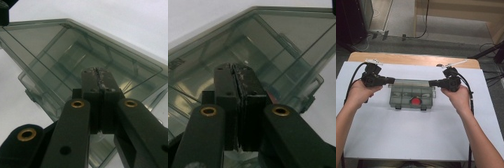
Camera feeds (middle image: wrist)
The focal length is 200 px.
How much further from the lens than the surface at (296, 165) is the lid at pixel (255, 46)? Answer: Roughly 25.3 centimetres.
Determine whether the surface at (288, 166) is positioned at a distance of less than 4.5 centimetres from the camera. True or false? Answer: False.
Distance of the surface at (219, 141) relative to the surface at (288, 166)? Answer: Roughly 2.0 centimetres.
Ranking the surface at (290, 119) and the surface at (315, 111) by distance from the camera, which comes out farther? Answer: The surface at (315, 111).
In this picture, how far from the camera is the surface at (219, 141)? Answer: Roughly 6.0 centimetres.
